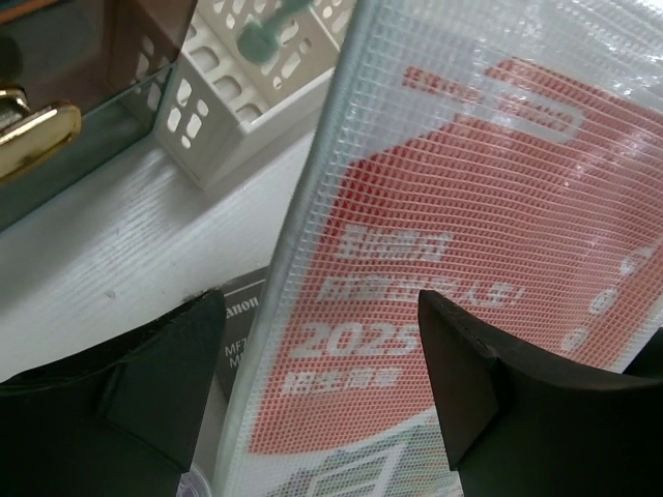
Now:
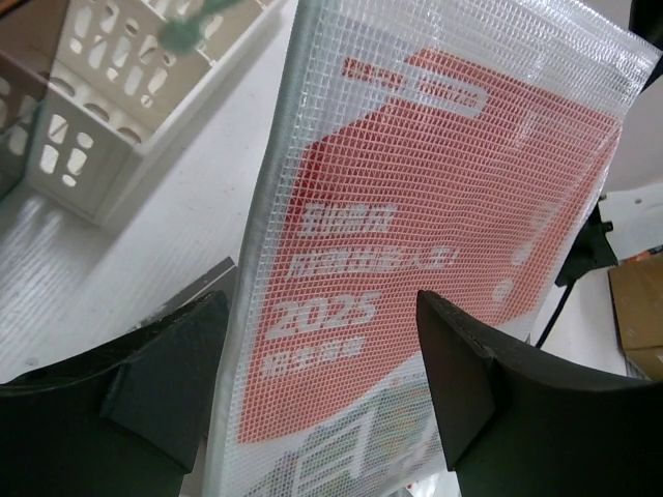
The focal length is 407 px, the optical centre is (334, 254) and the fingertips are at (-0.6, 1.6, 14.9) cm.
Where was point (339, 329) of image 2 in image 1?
[373, 357]
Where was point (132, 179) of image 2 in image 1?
[234, 154]
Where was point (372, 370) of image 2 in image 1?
[406, 404]
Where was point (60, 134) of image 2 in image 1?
[185, 97]
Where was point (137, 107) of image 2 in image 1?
[268, 87]
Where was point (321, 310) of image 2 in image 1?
[354, 335]
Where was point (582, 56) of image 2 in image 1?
out of view
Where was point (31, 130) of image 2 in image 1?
[163, 89]
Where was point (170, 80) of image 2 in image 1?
[301, 66]
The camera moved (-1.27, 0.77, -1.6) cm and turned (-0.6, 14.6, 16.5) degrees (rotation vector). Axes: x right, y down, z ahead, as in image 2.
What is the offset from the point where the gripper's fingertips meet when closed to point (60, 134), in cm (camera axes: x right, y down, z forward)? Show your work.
Same point in image 1: (185, 97)
Lens distortion: small
Without the rotation = (185, 97) rotated by (0.6, -14.6, -16.5) degrees = (4, 140)
Disparity in x = 4 - 60 = -56 px
Pixels from centre = 4 - 334 = -330 px
Depth = (focal length * move right - pixels from centre * move ahead) / disparity = (407 * (-1.27) - (-330) * (-1.6)) / (-56) = (-516.89 - 528) / (-56) = -1044.89 / (-56) = 18.7 cm
Right of the camera: about -12.8 cm
Down from the camera: about -5.6 cm
From the fingertips = (right, down, depth) - fingertips = (-12.8, -5.6, 18.7) - (-0.6, 1.6, 14.9) = (-12.2, -7.2, 3.8) cm
Between the fingers? no
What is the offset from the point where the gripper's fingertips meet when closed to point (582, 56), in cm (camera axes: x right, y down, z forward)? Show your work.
Same point in image 1: out of view, so can't triangulate
Depth: about 17.8 cm
Right of the camera: about 11.0 cm
Down from the camera: about -8.8 cm
From the fingertips = (right, down, depth) - fingertips = (11.0, -8.8, 17.8) - (-0.6, 1.6, 14.9) = (11.6, -10.4, 2.9) cm
Between the fingers? no
